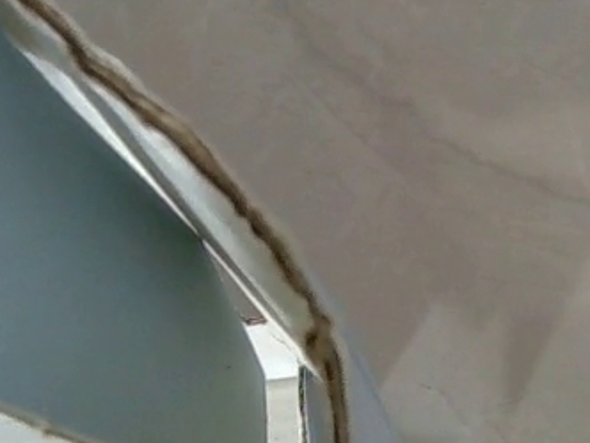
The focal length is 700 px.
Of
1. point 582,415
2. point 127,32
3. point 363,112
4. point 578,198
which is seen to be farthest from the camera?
point 127,32

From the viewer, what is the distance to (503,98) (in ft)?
0.681

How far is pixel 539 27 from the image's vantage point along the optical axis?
0.217 meters

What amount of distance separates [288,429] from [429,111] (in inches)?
4.06

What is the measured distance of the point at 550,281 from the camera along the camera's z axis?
0.588 feet

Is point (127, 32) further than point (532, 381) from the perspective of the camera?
Yes

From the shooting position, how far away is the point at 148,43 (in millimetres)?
238

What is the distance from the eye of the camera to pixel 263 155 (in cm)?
21.1

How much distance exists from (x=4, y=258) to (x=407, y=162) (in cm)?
14.6

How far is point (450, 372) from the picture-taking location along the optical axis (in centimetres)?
17.3

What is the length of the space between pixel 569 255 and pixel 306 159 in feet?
0.262

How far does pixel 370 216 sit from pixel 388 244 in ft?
0.034

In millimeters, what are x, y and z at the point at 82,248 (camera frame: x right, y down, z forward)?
(-24, 3, 83)

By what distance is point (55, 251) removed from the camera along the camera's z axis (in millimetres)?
79

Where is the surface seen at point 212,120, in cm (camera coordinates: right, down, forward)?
(-2.5, -3.1, 22.0)

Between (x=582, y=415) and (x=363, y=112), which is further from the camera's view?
(x=363, y=112)

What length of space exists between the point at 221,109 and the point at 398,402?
10.6 centimetres

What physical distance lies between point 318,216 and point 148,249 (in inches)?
4.25

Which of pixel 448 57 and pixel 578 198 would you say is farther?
pixel 448 57

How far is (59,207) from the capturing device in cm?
8.0

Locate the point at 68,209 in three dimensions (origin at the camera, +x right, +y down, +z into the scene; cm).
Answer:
(-2.5, -0.1, 8.1)

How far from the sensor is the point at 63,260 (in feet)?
0.260

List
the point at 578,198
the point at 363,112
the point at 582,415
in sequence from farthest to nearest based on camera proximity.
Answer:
1. the point at 363,112
2. the point at 578,198
3. the point at 582,415
